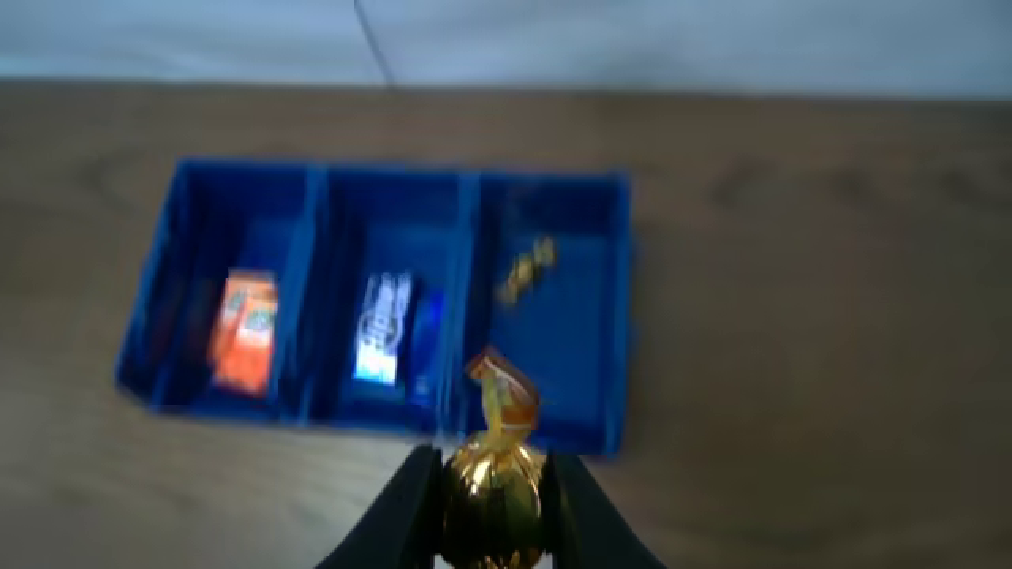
Prompt: The tray seen at (324, 223) length?
a) 4 inches
b) 8 inches
c) 6 inches
d) 11 inches
Response: d

Prompt: Would a 10 inches slot accommodate the tray seen at (324, 223) widthwise?
a) Yes
b) No
Response: a

Prompt: Find the depth of the gold-wrapped candy seen at (494, 520).
a) 2 inches
b) 3 inches
c) 1 inch
d) 6 inches
Response: b

